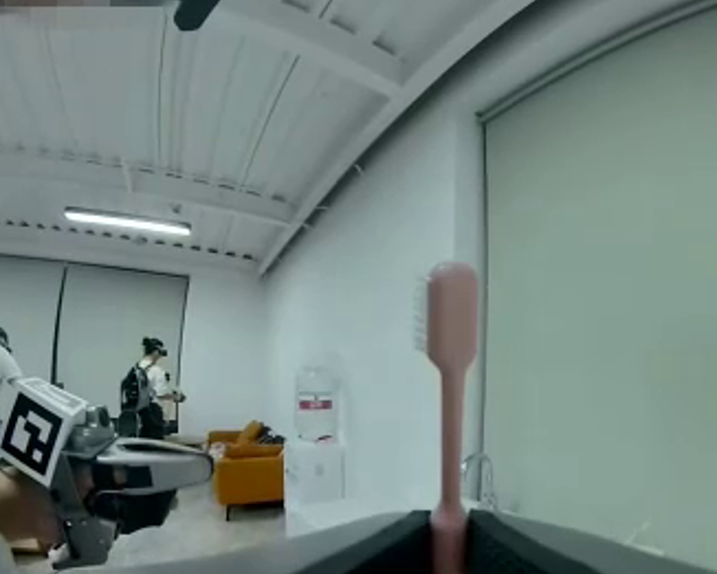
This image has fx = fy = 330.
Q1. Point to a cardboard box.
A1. not visible

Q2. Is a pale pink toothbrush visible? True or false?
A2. true

